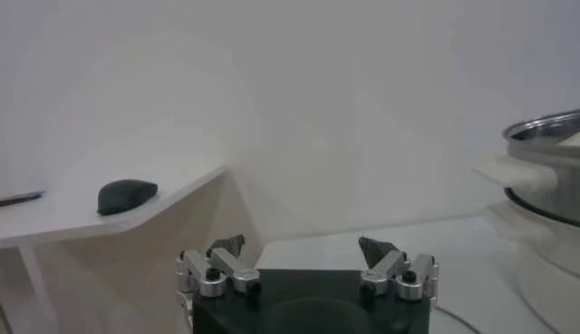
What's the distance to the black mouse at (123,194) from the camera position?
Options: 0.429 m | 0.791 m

0.429 m

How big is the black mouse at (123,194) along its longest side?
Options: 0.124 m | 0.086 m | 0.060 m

0.086 m

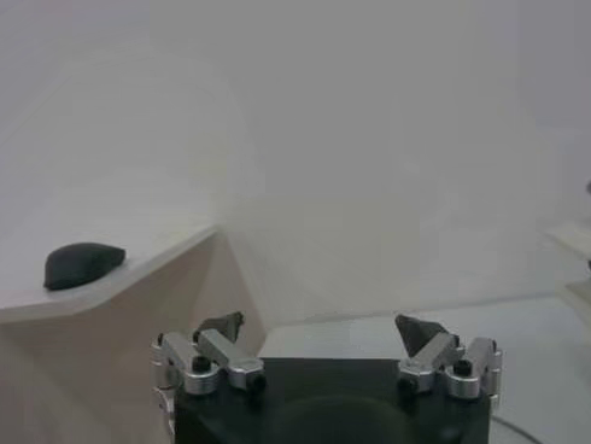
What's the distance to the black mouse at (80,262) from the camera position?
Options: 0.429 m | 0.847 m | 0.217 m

0.429 m

